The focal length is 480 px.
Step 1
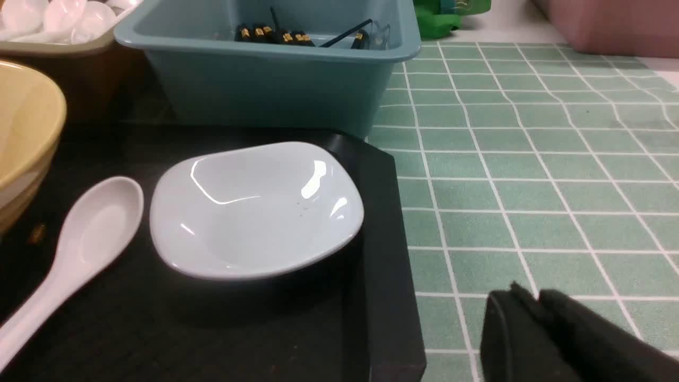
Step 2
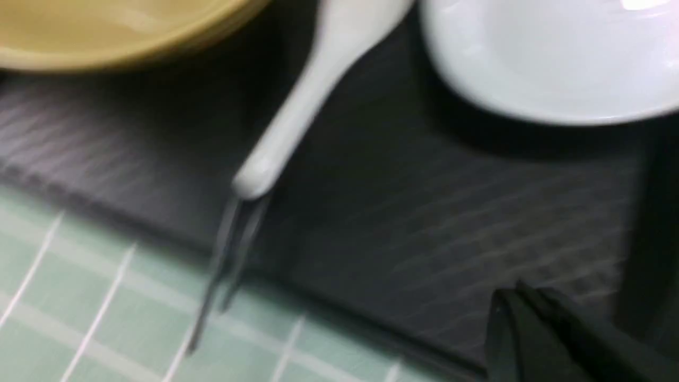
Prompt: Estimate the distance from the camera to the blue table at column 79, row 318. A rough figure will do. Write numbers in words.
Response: Twenty-five centimetres.

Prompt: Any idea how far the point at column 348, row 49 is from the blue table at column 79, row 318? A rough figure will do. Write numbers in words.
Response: Twenty centimetres.

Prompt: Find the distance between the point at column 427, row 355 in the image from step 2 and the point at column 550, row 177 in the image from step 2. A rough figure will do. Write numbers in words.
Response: Ten centimetres.

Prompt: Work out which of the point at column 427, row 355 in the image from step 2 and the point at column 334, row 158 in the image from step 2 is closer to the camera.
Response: The point at column 427, row 355 in the image from step 2.

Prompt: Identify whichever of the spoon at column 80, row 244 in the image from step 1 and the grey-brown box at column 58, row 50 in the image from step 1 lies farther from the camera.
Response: The grey-brown box.

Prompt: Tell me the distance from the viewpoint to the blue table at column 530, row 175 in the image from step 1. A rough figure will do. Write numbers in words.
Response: Thirty-nine centimetres.

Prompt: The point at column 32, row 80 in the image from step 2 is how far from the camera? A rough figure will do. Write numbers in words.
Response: Twenty-nine centimetres.

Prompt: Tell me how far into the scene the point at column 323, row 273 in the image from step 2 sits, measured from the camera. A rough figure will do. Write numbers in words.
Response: Twenty-three centimetres.

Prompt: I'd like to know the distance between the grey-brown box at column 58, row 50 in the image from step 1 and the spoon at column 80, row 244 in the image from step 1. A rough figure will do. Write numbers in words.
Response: Fifteen centimetres.

